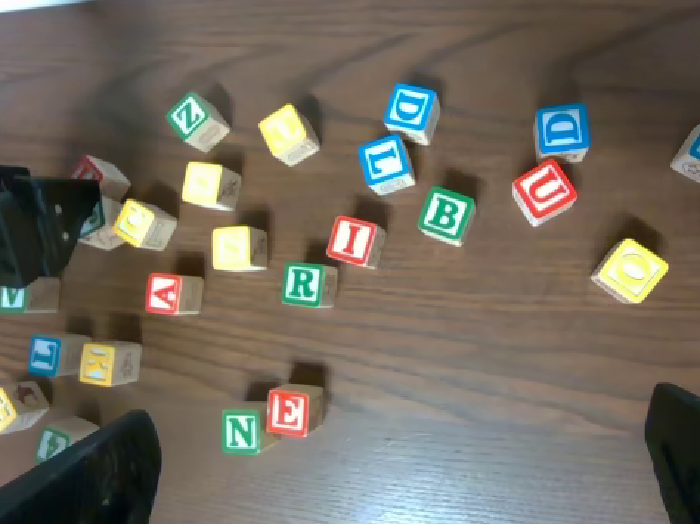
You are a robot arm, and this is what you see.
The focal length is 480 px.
<question>Is the yellow block @ column 282, row 127 beyond where the jaws end up after a 7 in advance along their pointing direction?
(a) No (b) Yes</question>
<answer>(b)</answer>
<question>I need to know whether the cube @ column 631, row 272 is less than 21 in from the hand's fingertips.
(a) Yes (b) No</question>
<answer>(a)</answer>
<question>In the image from the wrist camera, what shift lines the gripper up on the yellow block @ column 282, row 127?
(a) right 3.1 in; up 0.6 in (b) left 3.1 in; up 0.6 in</question>
<answer>(b)</answer>
